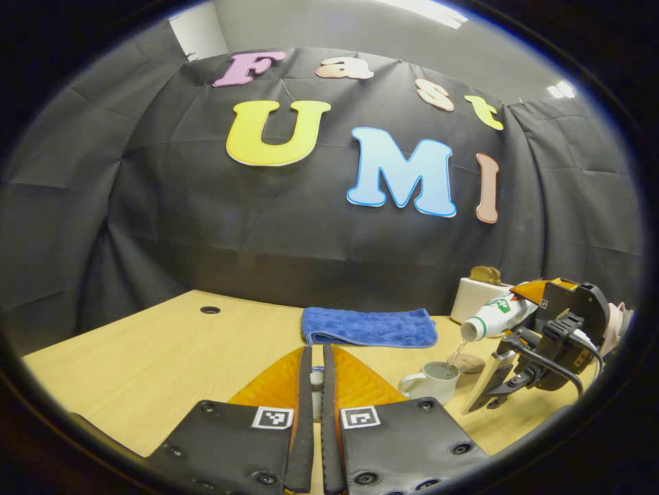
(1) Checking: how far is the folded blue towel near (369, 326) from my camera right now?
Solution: 52.6 centimetres
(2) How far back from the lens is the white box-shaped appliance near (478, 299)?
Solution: 56.6 centimetres
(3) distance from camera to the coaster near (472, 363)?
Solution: 33.8 centimetres
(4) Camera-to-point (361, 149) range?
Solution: 66.6 centimetres
